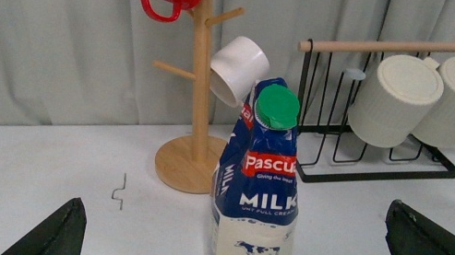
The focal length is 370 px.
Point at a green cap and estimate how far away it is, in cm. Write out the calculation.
Pixel: (279, 105)
Edge pixels: (257, 103), (298, 111)
Span in the image = sqrt((298 - 257)^2 + (111 - 103)^2) = 42 px
Physical span: about 2.9 cm
Distance = focal length * physical span / span in the image = 370 * 2.9 / 42 = 25.5 cm
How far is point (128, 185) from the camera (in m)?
0.496
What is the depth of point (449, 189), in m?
0.502
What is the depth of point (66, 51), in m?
0.517
